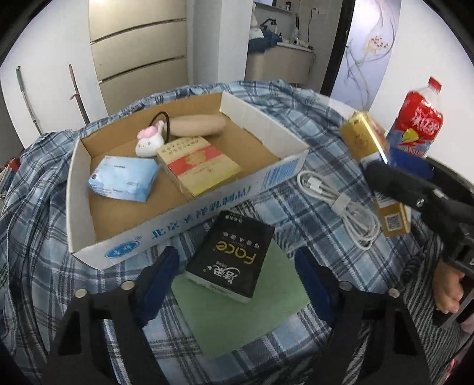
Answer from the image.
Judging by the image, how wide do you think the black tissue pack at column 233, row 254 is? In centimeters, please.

4.6 cm

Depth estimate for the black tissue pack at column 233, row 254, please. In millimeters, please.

120 mm

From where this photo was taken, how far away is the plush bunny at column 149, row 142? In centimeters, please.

18.8 cm

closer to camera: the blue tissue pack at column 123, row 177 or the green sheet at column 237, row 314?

the green sheet

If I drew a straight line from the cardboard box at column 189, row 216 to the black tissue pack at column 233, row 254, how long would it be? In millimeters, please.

45 mm

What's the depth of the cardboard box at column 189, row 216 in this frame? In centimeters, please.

13.6 cm

